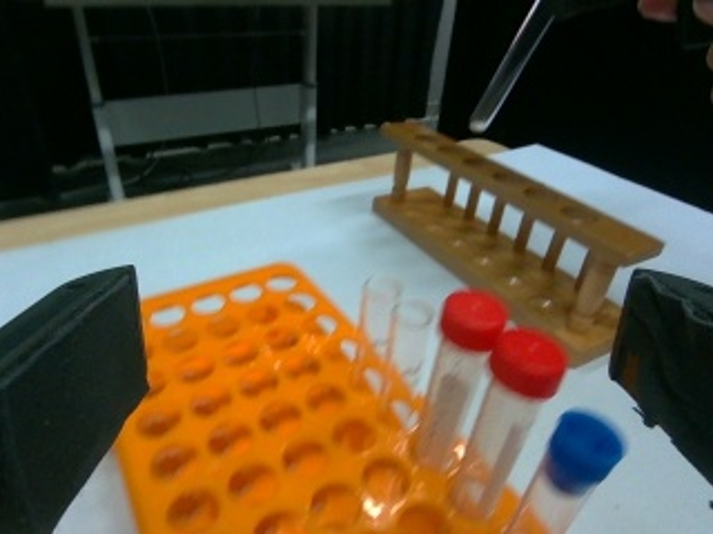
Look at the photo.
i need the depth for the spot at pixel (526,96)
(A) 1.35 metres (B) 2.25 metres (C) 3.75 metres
A
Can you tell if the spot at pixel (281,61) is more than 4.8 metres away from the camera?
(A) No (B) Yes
A
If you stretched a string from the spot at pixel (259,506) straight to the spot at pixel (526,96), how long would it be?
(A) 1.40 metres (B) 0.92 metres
A
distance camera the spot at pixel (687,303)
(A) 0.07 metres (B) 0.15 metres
A
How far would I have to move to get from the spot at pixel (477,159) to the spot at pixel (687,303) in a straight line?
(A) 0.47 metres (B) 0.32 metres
B
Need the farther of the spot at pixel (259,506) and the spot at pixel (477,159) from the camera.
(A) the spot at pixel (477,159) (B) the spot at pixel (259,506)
A
